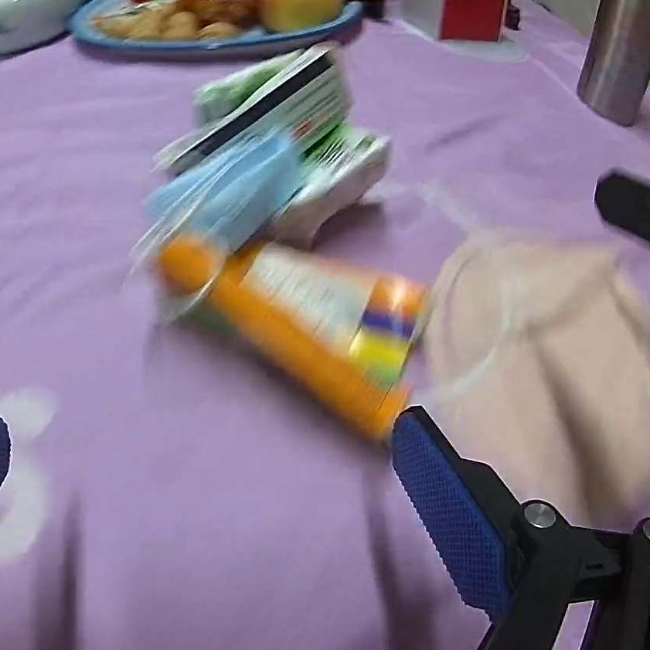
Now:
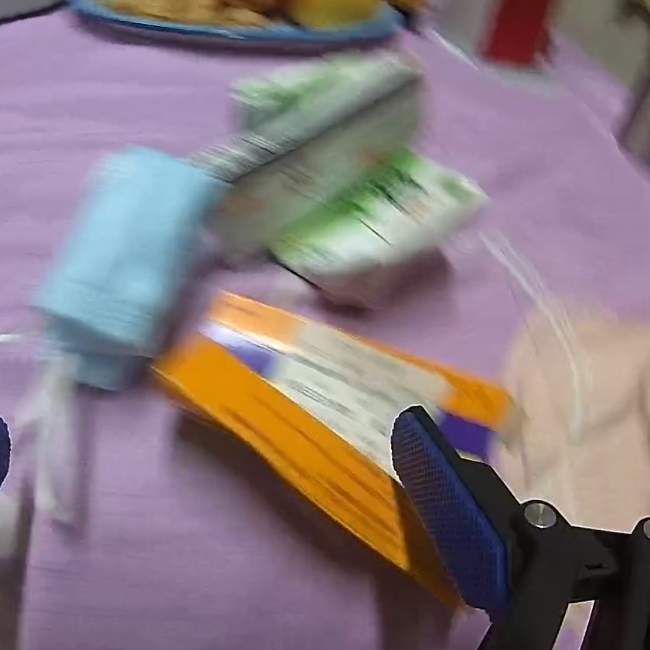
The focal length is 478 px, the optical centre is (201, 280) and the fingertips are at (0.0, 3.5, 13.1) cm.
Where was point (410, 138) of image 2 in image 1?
[344, 112]
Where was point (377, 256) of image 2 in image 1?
[305, 202]
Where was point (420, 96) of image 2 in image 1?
[343, 75]
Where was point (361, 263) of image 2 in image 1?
[293, 209]
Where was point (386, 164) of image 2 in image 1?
[318, 134]
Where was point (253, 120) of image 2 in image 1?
[210, 114]
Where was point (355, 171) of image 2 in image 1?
[293, 143]
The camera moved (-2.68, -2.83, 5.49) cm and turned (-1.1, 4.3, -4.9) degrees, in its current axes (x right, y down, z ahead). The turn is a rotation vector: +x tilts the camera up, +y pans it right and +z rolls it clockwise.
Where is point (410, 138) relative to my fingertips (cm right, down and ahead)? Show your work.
In image 1: (344, 112)
Lens distortion: too large to triangulate
Depth: about 17.8 cm
Right of the camera: about 8.7 cm
Down from the camera: about -5.9 cm
From the fingertips = (right, down, depth) - fingertips = (8.7, -5.9, 17.8) - (0.0, 3.5, 13.1) = (8.7, -9.4, 4.7) cm
Would the fingertips close on that exact spot? no
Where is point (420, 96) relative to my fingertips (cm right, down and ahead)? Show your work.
In image 1: (343, 75)
Lens distortion: too large to triangulate
Depth: about 16.7 cm
Right of the camera: about 8.8 cm
Down from the camera: about -7.4 cm
From the fingertips = (right, down, depth) - fingertips = (8.8, -7.4, 16.7) - (0.0, 3.5, 13.1) = (8.8, -10.9, 3.6) cm
Would the fingertips close on that exact spot? no
